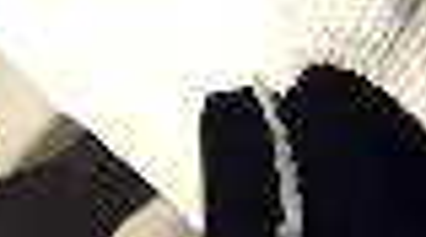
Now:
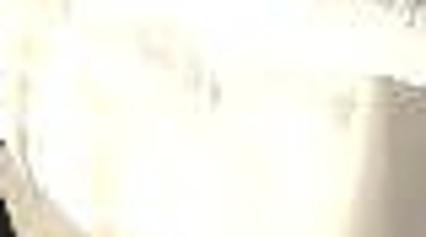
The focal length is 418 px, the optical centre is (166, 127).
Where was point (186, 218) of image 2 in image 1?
[171, 14]
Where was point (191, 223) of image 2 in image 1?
[180, 21]
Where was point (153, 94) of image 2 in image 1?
out of view
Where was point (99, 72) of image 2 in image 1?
out of view
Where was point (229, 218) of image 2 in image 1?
out of view
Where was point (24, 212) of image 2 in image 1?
out of view
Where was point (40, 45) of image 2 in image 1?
out of view
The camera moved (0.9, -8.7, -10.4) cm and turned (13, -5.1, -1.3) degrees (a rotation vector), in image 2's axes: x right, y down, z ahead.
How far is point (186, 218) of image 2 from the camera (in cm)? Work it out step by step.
In image 1: (171, 14)
Lens distortion: small
Corrected for the turn = (171, 14) rotated by (-13, 5.1, 1.3) degrees = (209, 112)
Parallax in y = 112 − 218 = -106 px
Pixels from centre = 112 − 127 = -15 px
Depth = (focal length × move down − pixels from centre × move ahead) / parallax = (418 × (-8.7) − (-15) × (-10.4)) / (-106) = (-3636.6 − 156) / (-106) = -3792.6 / (-106) = 35.8 cm
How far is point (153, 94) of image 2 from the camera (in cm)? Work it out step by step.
In image 1: out of view, so can't triangulate
Depth by eye ≈ 36.1 cm
